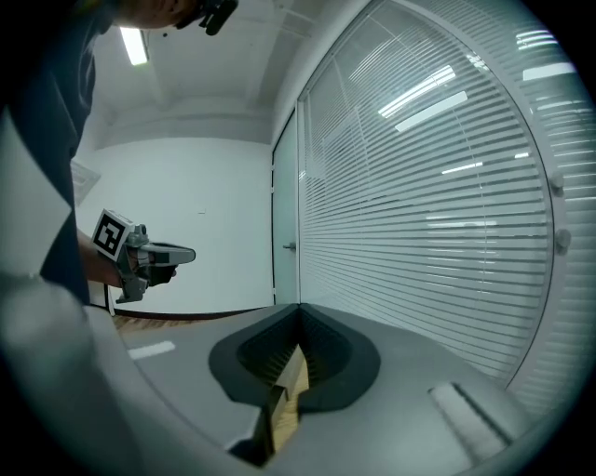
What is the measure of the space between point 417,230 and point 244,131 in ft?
7.51

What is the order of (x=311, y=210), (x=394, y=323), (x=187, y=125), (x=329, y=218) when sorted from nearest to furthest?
(x=394, y=323)
(x=329, y=218)
(x=311, y=210)
(x=187, y=125)

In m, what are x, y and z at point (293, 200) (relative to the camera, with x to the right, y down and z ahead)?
(-0.046, -0.294, 1.131)

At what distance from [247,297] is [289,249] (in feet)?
3.53

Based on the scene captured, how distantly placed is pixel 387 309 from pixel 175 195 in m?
2.22

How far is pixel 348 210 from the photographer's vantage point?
0.58 metres

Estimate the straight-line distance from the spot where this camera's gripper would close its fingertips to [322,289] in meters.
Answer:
0.71

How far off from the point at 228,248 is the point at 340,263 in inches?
59.40

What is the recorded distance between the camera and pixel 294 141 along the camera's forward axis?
3.516 feet

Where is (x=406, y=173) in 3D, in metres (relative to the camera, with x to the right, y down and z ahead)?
(0.321, -0.189, 0.343)

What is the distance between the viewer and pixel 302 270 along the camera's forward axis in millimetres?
993

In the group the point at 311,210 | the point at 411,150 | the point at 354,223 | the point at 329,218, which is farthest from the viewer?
the point at 311,210

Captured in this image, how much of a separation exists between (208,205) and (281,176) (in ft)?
3.25

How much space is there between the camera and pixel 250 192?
1.76 m

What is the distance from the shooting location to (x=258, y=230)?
1811mm

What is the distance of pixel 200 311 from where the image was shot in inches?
60.24

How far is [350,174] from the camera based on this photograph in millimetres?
559

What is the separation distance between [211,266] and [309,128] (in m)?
1.80

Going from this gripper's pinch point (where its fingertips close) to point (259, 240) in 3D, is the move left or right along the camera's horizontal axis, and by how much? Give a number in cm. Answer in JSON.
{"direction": "left", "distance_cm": 52.3}

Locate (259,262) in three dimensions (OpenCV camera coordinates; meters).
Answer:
(-0.538, 0.357, 1.833)

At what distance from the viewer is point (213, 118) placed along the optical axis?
1477 millimetres

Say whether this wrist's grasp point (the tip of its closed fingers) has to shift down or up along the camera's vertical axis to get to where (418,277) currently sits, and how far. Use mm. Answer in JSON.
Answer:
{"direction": "down", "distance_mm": 64}

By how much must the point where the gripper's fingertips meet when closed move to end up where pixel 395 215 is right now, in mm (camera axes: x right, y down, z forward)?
(308, -119, 285)

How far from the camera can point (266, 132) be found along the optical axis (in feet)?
5.87

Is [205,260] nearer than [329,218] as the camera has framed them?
No

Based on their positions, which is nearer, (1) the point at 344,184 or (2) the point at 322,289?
(1) the point at 344,184

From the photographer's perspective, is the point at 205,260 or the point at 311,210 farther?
the point at 205,260
